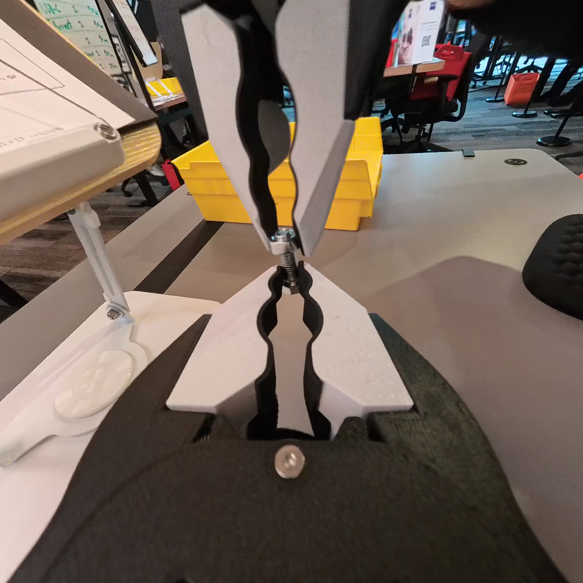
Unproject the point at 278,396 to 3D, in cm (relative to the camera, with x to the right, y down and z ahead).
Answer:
(-1.1, 8.7, 20.1)

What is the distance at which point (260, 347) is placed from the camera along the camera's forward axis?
0.08m

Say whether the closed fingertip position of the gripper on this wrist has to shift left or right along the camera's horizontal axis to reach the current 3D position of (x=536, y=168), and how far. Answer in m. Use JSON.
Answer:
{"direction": "right", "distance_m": 0.444}

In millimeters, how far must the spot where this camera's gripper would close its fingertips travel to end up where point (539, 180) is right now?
516

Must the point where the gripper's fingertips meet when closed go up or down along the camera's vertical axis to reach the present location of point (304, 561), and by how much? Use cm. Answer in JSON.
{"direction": "down", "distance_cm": 5.7}

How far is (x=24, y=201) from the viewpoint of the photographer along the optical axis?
122mm

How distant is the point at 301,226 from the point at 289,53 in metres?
0.06

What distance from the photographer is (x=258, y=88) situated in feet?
0.36

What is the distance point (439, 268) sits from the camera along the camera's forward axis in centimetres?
28.8

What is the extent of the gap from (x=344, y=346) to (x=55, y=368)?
0.30 meters

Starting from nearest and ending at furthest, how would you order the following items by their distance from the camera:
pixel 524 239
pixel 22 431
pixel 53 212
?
pixel 53 212 < pixel 22 431 < pixel 524 239

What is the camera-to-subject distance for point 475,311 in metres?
0.24

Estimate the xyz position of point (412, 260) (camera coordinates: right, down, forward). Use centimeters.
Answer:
(14.9, -3.8, 30.2)

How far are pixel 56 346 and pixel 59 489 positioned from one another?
0.510ft

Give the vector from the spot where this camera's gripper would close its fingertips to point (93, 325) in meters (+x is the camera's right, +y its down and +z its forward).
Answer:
(-0.223, 0.054, 0.124)

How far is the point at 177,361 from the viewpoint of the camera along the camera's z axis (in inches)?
2.95

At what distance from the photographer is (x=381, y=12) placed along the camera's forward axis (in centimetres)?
7.3

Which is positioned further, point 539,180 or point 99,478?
point 539,180

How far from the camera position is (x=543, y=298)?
23.7cm

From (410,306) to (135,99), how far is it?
0.31 metres

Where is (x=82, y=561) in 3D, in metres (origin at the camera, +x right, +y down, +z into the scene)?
(-0.032, 0.042, 0.038)

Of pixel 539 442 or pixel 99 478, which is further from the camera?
pixel 539 442

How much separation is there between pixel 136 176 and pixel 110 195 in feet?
2.58

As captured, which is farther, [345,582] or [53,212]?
[53,212]

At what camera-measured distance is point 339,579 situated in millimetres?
36

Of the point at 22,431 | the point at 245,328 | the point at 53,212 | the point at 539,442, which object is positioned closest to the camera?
the point at 245,328

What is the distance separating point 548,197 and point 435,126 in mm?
3679
